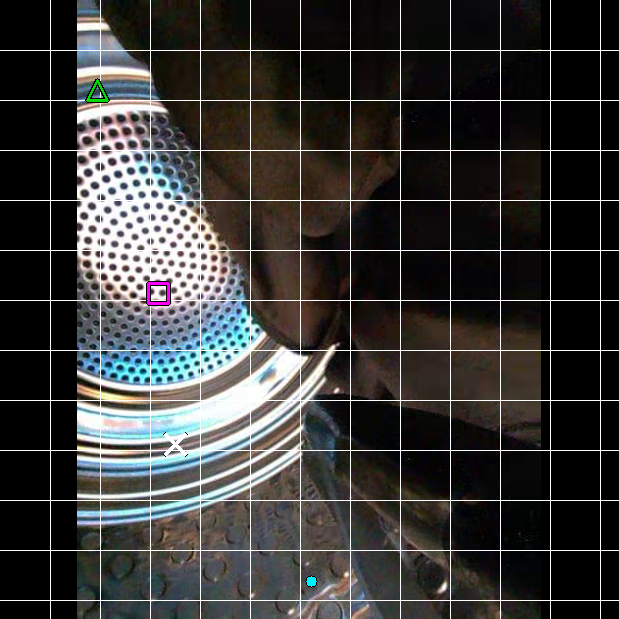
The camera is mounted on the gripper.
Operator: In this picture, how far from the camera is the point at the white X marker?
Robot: approximately 0.467 m
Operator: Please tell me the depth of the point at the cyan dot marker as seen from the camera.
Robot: approximately 0.367 m
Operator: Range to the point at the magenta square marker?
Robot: approximately 0.472 m
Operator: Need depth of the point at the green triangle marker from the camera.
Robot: approximately 0.363 m
